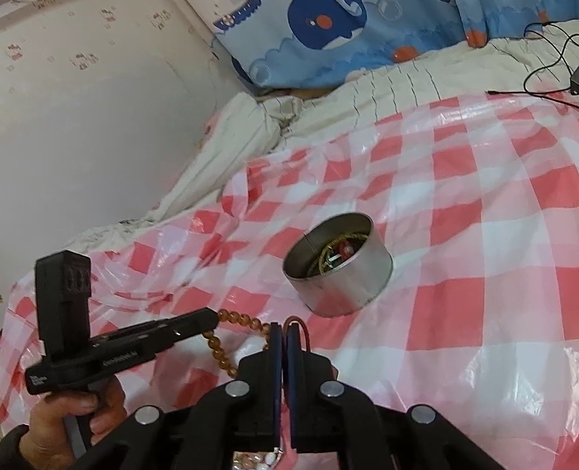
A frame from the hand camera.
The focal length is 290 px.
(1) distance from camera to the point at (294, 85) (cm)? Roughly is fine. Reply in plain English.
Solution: The distance between the lens and the point at (294, 85) is 93 centimeters.
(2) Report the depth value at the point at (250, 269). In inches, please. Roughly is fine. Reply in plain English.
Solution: The point at (250, 269) lies at roughly 14 inches from the camera.
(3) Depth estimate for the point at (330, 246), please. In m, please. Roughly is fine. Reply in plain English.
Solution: The camera is separated from the point at (330, 246) by 0.31 meters.
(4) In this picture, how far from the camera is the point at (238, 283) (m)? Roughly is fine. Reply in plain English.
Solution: The point at (238, 283) has a depth from the camera of 0.34 meters.
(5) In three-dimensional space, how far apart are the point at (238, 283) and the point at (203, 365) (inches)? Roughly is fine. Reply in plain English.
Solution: The vector from the point at (238, 283) to the point at (203, 365) has a length of 4 inches.
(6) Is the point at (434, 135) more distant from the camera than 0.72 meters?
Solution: no
